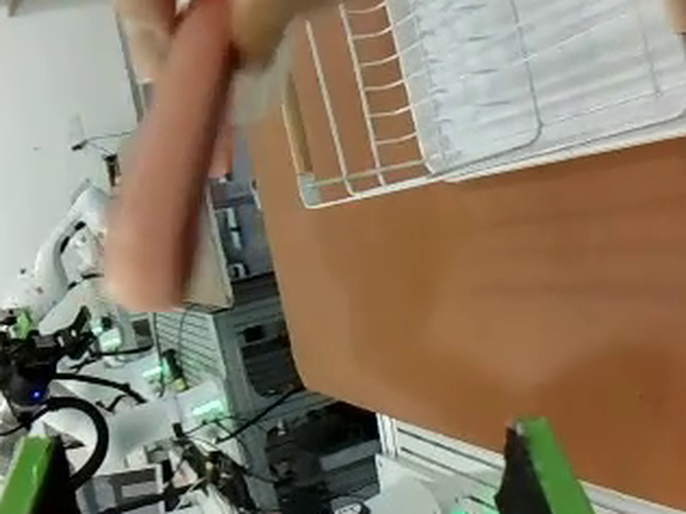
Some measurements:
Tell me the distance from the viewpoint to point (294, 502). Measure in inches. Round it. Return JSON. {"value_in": 88}
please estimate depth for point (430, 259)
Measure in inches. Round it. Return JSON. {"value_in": 30}
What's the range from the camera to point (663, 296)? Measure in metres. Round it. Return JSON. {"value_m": 0.50}
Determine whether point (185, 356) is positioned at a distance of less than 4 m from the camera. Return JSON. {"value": true}
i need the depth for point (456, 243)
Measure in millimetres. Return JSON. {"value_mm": 725}
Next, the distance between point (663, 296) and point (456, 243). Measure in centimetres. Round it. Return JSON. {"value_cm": 25}
